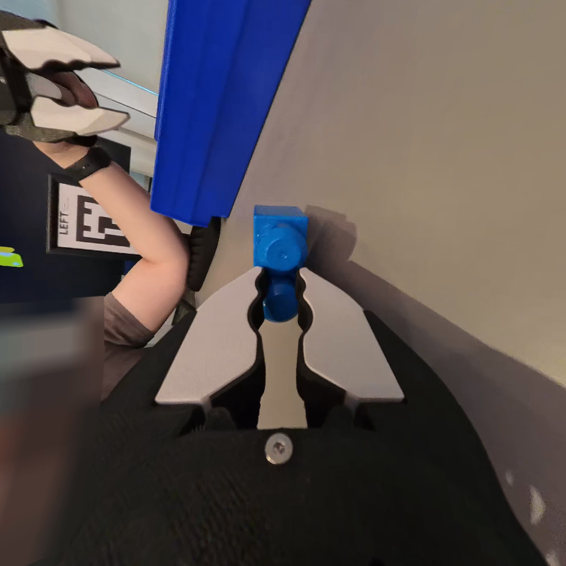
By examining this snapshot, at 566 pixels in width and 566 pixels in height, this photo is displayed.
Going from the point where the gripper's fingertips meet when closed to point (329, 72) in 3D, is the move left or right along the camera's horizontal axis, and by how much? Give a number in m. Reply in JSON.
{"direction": "right", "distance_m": 0.036}

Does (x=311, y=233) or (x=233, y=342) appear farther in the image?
(x=311, y=233)

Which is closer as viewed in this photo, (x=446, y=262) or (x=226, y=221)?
(x=446, y=262)

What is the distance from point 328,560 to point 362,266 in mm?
120

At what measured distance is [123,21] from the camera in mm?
1831

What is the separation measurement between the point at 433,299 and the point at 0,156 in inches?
68.05

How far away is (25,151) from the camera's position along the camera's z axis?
3.493 ft

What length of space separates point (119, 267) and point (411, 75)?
6.570 ft

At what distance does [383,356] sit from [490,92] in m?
0.11

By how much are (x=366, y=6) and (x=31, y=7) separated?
2.97 metres

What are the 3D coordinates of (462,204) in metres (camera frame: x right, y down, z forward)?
(0.074, -0.032, 0.098)

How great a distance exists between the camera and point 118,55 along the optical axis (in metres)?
1.96

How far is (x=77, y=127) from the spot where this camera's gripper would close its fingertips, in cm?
28.1

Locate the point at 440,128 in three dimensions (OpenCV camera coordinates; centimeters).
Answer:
(7.1, -7.0, 10.8)

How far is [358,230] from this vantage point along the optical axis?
0.14m

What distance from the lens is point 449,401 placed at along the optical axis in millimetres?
63

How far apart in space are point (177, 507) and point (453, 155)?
0.475ft

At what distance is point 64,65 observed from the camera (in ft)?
0.74

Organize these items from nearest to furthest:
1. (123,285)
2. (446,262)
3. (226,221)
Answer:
(446,262) → (226,221) → (123,285)

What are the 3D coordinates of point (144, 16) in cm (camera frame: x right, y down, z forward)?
(-107.3, -206.3, 183.7)

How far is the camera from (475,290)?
91 mm

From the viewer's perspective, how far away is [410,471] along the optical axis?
0.05 metres

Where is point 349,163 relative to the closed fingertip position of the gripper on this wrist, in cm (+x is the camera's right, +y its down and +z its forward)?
(4.4, -7.1, 0.8)

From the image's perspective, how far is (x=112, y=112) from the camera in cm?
24.2

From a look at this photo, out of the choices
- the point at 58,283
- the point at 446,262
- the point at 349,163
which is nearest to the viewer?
the point at 446,262

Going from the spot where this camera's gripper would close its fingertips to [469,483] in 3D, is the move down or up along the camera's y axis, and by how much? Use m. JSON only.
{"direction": "down", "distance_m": 0.048}

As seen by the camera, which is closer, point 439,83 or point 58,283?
point 439,83
